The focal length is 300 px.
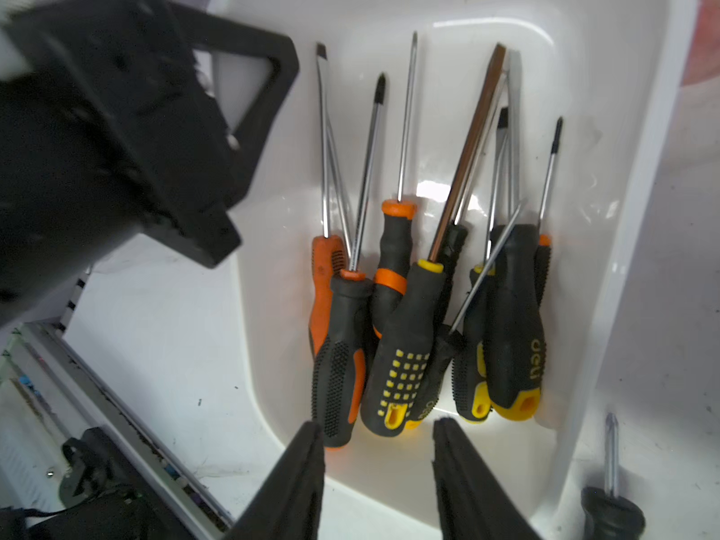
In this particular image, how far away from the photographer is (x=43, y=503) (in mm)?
350

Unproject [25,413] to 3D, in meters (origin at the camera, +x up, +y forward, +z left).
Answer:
(-0.163, 0.393, 0.404)

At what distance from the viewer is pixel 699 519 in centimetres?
14.5

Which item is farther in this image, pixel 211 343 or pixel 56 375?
pixel 56 375

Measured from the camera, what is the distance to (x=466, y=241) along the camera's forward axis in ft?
0.54

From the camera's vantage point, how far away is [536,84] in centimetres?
14.0

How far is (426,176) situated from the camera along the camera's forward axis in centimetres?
16.7

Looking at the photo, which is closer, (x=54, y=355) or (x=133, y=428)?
(x=133, y=428)

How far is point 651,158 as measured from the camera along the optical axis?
7.9 centimetres

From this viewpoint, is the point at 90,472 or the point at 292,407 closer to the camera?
the point at 292,407

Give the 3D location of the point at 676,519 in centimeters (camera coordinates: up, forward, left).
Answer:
(-12.0, 14.8, -16.3)

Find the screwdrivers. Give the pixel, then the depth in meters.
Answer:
(397, 350), 0.158 meters

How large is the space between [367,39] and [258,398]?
196 mm

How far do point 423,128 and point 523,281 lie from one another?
0.09 metres

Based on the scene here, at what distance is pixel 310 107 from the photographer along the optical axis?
165 mm

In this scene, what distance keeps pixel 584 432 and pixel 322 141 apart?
217 mm

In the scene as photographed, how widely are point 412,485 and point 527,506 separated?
0.06m

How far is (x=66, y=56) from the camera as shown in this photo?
0.238 feet
